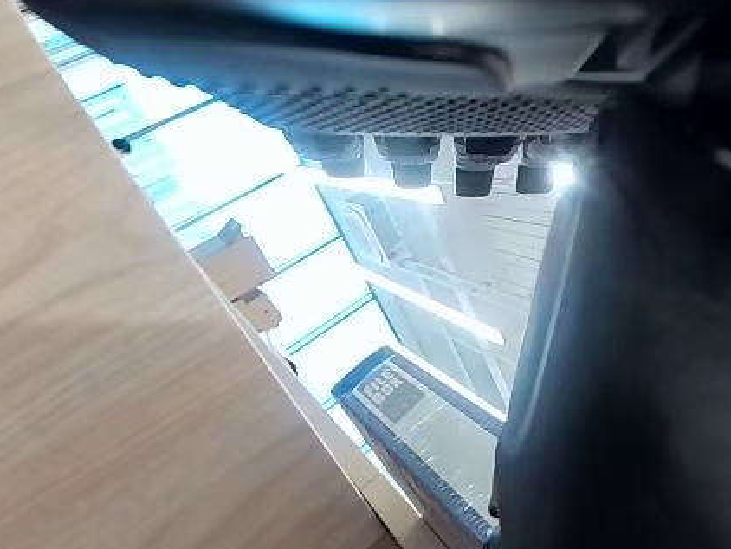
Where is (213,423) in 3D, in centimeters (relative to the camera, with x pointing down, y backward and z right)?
(7.4, -27.8, -7.3)

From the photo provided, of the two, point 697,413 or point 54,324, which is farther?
point 54,324

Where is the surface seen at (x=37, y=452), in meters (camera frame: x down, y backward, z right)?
(0.077, -0.256, -0.141)

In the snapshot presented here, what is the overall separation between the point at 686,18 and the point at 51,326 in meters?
0.275

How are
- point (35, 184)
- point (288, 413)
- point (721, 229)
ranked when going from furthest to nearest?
point (288, 413) > point (35, 184) > point (721, 229)

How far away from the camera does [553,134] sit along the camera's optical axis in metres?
0.071

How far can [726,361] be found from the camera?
1.65 inches

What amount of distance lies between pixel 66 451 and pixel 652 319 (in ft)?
0.907

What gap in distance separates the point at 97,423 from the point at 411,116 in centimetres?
25.1

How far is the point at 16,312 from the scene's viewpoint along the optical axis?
0.253 m

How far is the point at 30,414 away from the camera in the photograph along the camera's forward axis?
0.837 ft

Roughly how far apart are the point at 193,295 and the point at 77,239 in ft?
0.176

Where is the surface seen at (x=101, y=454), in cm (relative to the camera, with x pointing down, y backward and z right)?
(8.2, -26.4, -11.8)

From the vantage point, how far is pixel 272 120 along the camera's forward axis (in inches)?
2.69

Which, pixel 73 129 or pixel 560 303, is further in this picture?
pixel 73 129

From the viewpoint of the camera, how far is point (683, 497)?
0.047 meters

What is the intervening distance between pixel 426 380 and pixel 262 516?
12.1 centimetres

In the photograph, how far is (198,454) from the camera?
27.7 centimetres

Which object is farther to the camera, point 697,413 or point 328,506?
point 328,506

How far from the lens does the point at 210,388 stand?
277mm

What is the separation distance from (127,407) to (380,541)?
155 mm

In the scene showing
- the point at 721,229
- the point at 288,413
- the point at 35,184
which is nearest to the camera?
the point at 721,229

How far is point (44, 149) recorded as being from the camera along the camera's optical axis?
0.254 meters
